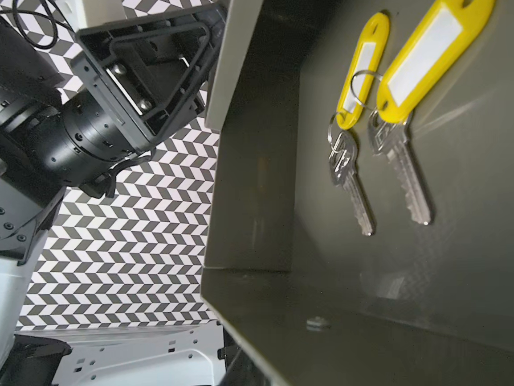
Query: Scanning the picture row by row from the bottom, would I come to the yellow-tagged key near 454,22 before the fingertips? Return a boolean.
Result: False
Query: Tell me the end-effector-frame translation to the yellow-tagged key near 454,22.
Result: Right: 51 millimetres, then up: 85 millimetres, then forward: 45 millimetres
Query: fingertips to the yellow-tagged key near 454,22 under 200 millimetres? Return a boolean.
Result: True
